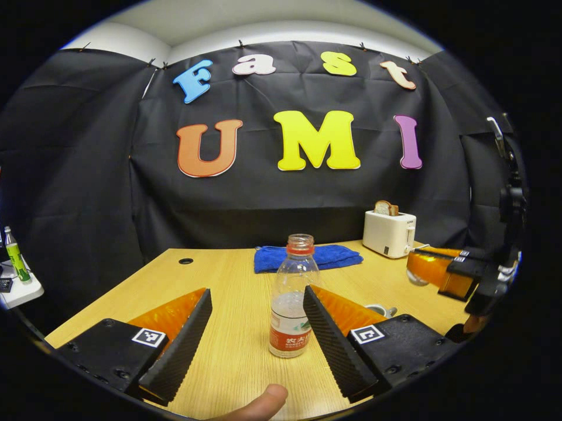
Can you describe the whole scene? A fisheye view looks across a light wooden table with a clear bottle standing between two gripper jaws, and a blue cloth and a white toaster holding bread farther back. Behind the table hangs a black cloth with colorful letters reading "Fast UMI". Part of a human finger or thumb shows at the bottom, and another orange and black device is at the right.
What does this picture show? A gripper with two black and orange jaws is positioned around a clear plastic bottle on a wooden table, with a toaster and a blue cloth behind it.
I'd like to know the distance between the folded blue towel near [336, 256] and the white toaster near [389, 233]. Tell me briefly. About 20.2 cm, straight-line.
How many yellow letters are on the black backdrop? There are two yellow letters.
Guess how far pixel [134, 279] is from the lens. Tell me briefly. Approximately 36.0 cm.
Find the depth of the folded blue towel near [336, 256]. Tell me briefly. Estimated at 52.3 cm.
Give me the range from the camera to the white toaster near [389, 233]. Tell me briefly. 53.5 cm, roughly.
